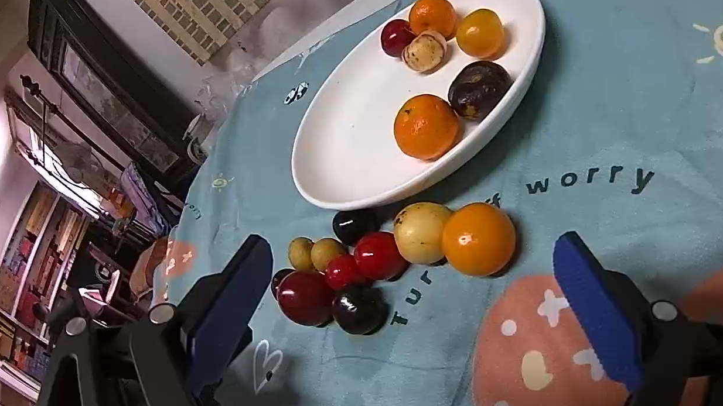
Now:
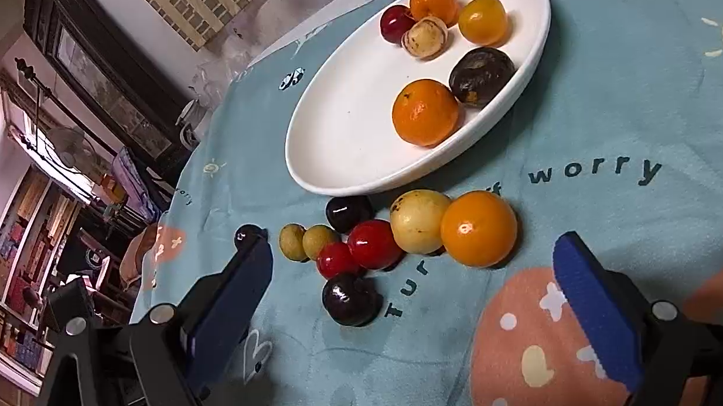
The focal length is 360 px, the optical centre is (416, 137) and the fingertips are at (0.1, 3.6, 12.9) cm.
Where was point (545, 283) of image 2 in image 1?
[543, 290]
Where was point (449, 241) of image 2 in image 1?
[450, 252]
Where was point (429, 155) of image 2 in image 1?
[430, 169]
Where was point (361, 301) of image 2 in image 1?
[367, 311]
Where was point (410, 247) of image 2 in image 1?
[413, 258]
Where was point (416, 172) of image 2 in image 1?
[418, 185]
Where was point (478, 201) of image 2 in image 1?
[478, 212]
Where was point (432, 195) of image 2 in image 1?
[434, 207]
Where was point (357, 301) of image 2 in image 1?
[364, 311]
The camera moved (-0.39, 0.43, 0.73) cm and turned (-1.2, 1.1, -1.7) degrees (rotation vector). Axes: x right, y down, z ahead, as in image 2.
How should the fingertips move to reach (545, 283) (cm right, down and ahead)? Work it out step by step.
In image 1: (543, 290)
Lens distortion: significant, but it mostly cancels in the depth
Without the rotation = (543, 290) rotated by (1.2, -1.1, 1.7) degrees = (530, 284)
Parallax in x = 530 - 545 = -15 px
Pixels from centre = 530 - 416 = 114 px
Depth = (focal length * move right - pixels from centre * move ahead) / parallax = (360 * (-0.39) - 114 * 0.73) / (-15) = (-140.4 - 83.22) / (-15) = -223.62 / (-15) = 14.9 cm
Right of the camera ~ 6.0 cm
Down from the camera ~ 6.8 cm
Offset = (right, down, depth) - fingertips = (6.0, 6.8, 14.9) - (0.1, 3.6, 12.9) = (5.9, 3.2, 2.0) cm
Between the fingers? no
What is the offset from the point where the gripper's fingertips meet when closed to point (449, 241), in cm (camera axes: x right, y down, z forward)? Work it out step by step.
In image 1: (450, 252)
Lens distortion: small
Without the rotation = (450, 252) rotated by (1.2, -1.1, 1.7) degrees = (440, 244)
Parallax in x = 440 - 449 = -9 px, too small to triangulate
Depth ~ 16.6 cm
Right of the camera ~ 1.6 cm
Down from the camera ~ 5.0 cm
Offset = (right, down, depth) - fingertips = (1.6, 5.0, 16.6) - (0.1, 3.6, 12.9) = (1.5, 1.4, 3.7) cm
Between the fingers? no
